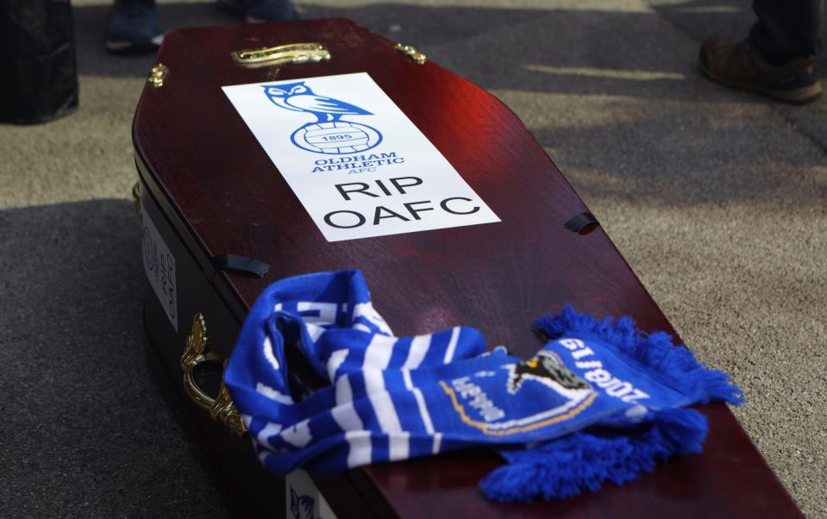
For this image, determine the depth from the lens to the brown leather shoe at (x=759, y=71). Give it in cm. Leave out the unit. 370
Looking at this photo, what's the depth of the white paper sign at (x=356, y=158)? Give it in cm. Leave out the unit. 244
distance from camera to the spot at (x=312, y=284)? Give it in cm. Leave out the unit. 209
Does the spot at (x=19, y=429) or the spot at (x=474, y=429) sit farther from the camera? spot at (x=19, y=429)
